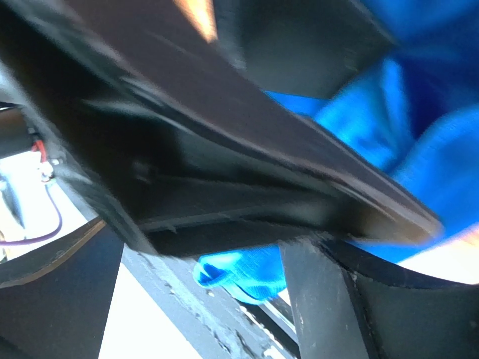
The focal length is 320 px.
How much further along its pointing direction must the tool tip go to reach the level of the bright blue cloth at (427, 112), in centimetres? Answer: 1.4 centimetres
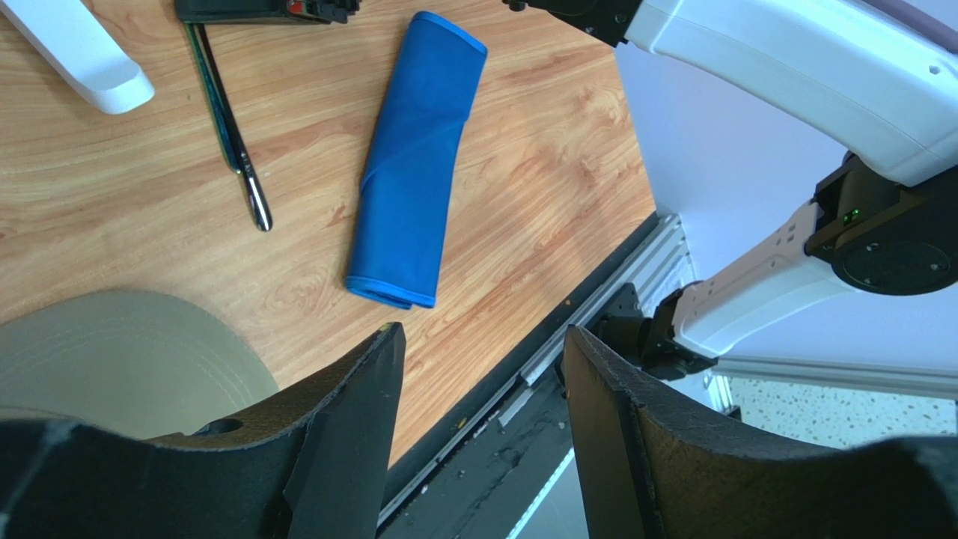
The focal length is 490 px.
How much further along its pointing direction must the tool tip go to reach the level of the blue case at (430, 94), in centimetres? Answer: 30.6 centimetres
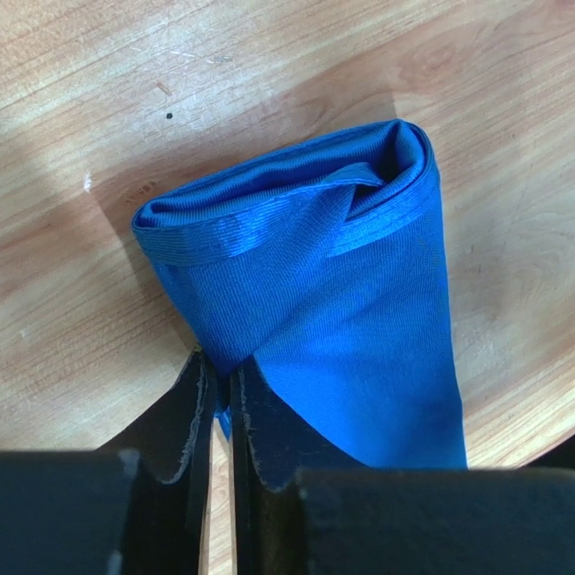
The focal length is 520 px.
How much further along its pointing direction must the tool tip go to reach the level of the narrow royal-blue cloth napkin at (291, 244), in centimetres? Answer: 1.6 centimetres
